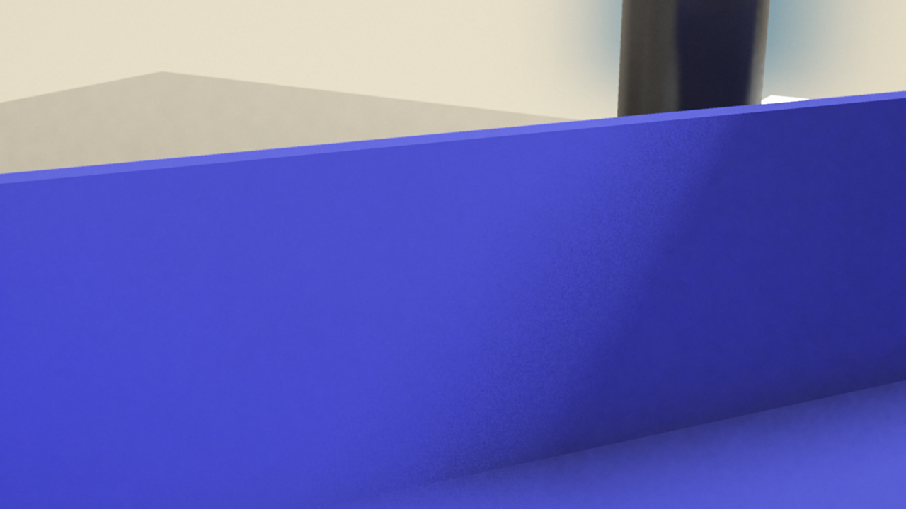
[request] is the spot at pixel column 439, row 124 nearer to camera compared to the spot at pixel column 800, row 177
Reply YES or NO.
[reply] NO
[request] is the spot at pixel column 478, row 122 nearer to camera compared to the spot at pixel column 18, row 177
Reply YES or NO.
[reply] NO
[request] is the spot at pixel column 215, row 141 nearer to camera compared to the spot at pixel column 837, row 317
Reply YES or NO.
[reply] NO
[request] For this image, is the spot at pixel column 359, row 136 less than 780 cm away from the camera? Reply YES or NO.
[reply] YES
